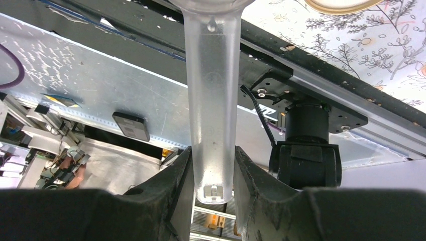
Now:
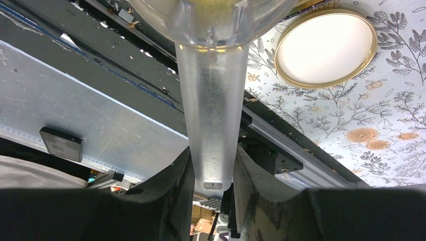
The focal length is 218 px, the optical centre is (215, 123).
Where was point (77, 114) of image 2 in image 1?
[133, 95]
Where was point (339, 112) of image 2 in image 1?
[403, 38]
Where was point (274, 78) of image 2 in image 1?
[304, 13]
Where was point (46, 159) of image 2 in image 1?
[127, 142]
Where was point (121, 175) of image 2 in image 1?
hidden
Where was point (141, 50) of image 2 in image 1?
[165, 17]
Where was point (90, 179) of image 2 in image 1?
[162, 158]
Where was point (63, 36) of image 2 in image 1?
[102, 21]
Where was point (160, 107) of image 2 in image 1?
hidden
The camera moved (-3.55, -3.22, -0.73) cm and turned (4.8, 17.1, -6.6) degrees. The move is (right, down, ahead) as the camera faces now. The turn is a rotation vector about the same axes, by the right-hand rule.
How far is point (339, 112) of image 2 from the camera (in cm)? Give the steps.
Match in image 1: (403, 38)
Lens distortion: small
Corrected for the turn = (403, 38) rotated by (-4.8, -17.1, 6.6) degrees = (313, 86)
Disparity in x = 313 - 339 = -26 px
Pixels from centre = 313 - 215 = 98 px
Depth = (focal length * move right - pixels from centre * move ahead) / disparity = (218 * (-3.55) - 98 * (-0.73)) / (-26) = (-773.9 - (-71.54)) / (-26) = -702.36 / (-26) = 27.0 cm
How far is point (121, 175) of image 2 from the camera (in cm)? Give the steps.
Match in image 1: hidden, so can't triangulate
Depth ~ 66.2 cm
